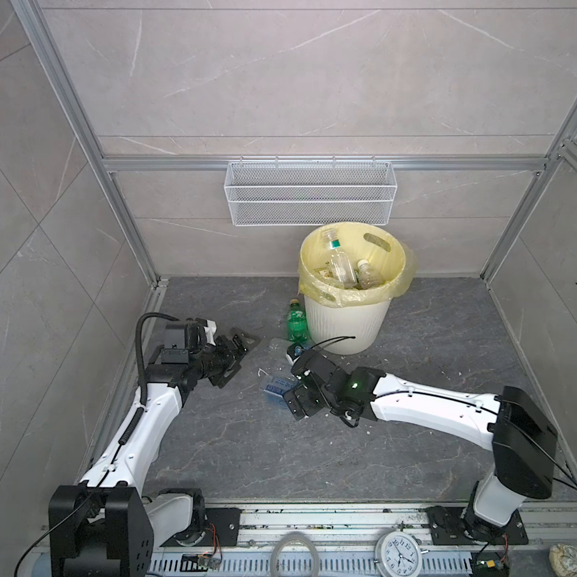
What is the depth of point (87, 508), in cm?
43.3
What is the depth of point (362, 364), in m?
1.019
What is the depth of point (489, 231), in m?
1.139
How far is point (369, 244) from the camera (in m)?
0.974
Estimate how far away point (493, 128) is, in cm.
88.2
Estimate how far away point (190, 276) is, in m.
1.241
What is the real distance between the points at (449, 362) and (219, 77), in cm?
94.3
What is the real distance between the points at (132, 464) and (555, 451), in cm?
55.9
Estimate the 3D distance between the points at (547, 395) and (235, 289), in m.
0.999
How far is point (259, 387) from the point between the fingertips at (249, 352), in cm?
13.3
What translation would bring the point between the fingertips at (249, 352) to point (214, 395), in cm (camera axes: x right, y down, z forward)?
-11.4, 13.0, 12.1
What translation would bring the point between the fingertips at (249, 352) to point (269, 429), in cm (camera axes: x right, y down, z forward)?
4.0, 20.4, 6.3
